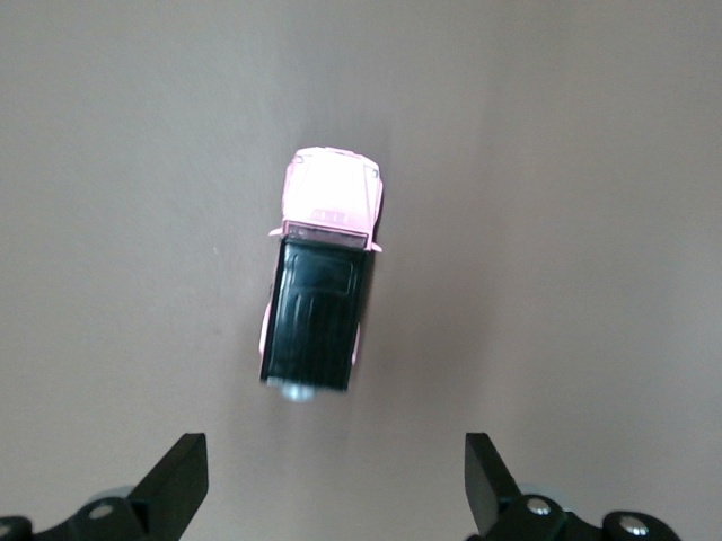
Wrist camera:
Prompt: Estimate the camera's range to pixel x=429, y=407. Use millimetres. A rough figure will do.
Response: Its depth is about 261 millimeters.

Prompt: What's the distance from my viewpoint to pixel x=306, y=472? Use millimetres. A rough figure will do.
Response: The depth is 256 millimeters.

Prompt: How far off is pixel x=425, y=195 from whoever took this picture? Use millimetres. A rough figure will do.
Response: Around 251 millimeters.

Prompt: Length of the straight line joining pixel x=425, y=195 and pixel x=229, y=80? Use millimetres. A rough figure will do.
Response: Roughly 124 millimeters.

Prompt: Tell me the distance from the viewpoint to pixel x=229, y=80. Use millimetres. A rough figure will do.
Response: 235 millimeters or so.

